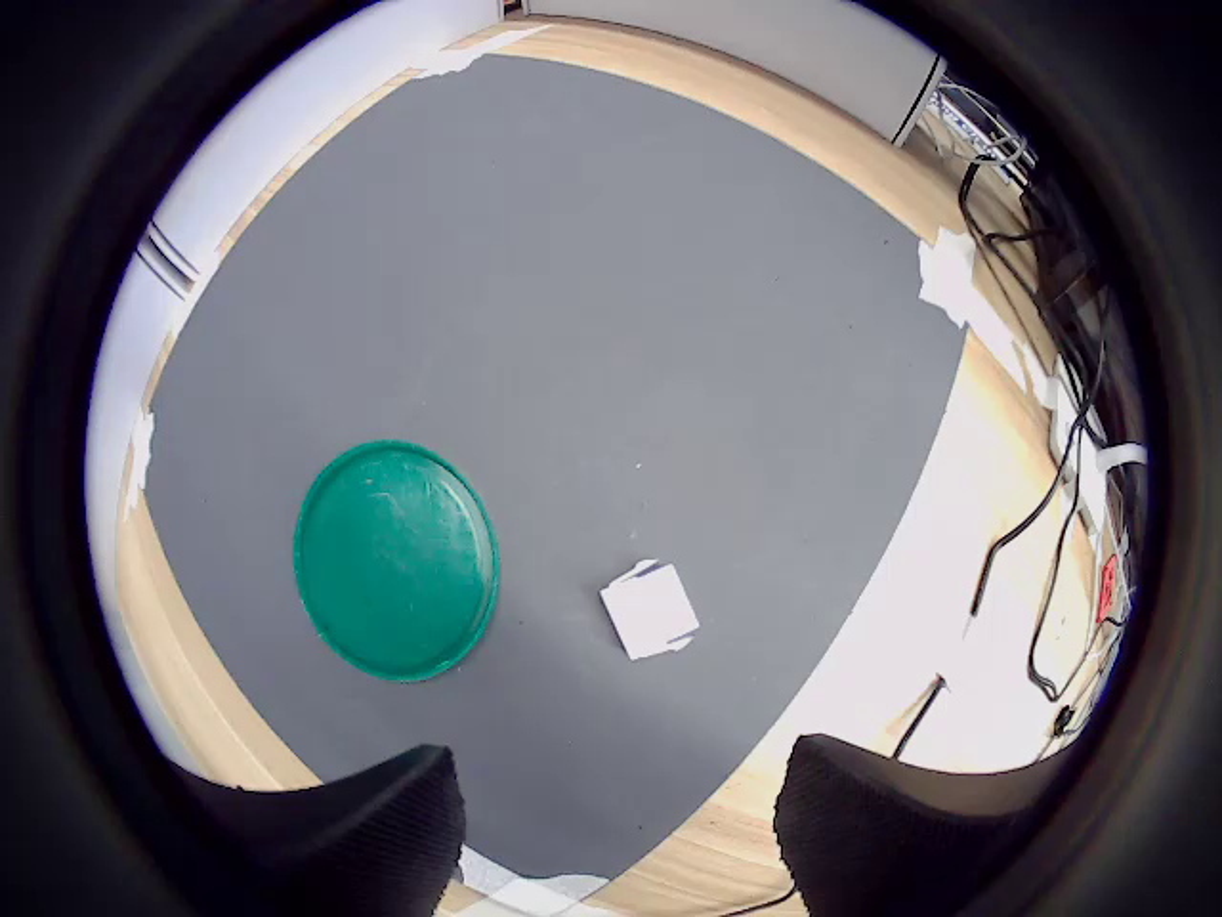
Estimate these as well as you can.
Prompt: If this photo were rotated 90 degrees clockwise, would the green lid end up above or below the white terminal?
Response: above

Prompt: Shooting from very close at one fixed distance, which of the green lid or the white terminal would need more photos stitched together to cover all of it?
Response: the green lid

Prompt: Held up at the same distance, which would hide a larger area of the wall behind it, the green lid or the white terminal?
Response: the green lid

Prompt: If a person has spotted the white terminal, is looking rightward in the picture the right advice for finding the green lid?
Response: no

